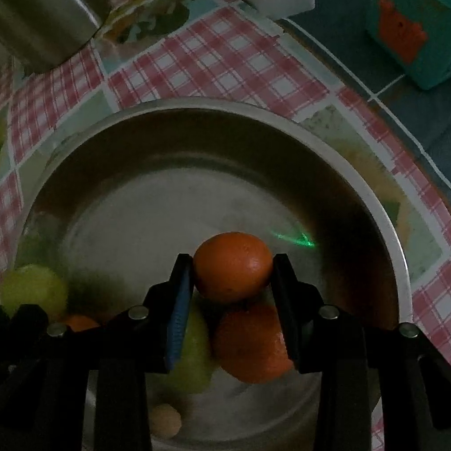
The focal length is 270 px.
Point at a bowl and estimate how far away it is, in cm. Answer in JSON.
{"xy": [319, 144], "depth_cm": 11.6}
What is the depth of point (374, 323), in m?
0.103
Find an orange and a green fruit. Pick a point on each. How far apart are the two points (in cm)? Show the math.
Orange: pixel (233, 266), depth ≈ 10.6 cm
Green fruit: pixel (193, 352), depth ≈ 10.3 cm
Gap in the image plane ≈ 4.4 cm
Depth gap = 10.6 - 10.3 = 0.3 cm
Straight-line distance = √(gap in the image plane² + depth gap²) = √(4.4² + 0.3²) = 4.4 cm
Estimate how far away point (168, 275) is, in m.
0.148
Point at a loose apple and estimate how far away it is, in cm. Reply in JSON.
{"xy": [33, 288], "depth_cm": 11.2}
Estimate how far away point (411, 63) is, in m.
0.138
